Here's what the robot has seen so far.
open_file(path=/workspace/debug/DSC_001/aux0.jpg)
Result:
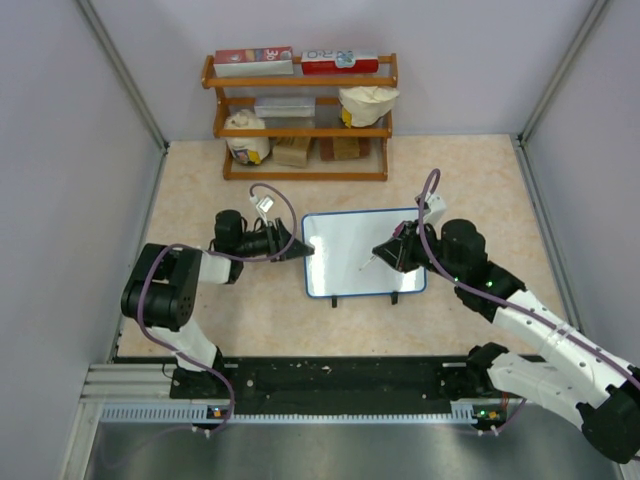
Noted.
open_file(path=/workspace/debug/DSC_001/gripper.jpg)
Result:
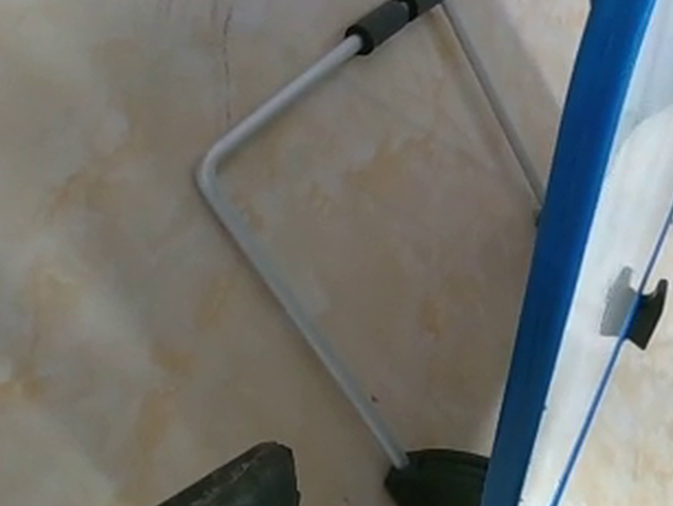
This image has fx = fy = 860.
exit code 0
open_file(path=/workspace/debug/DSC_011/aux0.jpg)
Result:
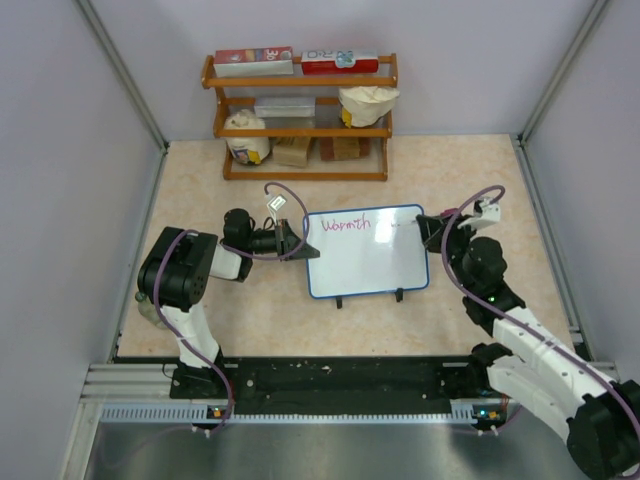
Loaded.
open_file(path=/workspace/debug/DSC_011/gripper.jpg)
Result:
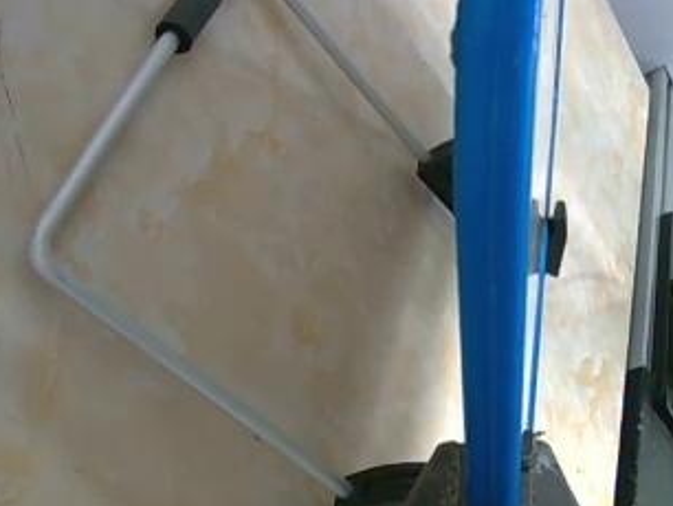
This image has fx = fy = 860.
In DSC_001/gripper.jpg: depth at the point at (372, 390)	255 millimetres
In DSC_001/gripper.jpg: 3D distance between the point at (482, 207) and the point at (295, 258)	105 millimetres
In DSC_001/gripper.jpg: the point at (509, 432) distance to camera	116 millimetres
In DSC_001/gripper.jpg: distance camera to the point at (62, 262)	194 millimetres
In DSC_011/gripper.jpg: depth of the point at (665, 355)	494 millimetres
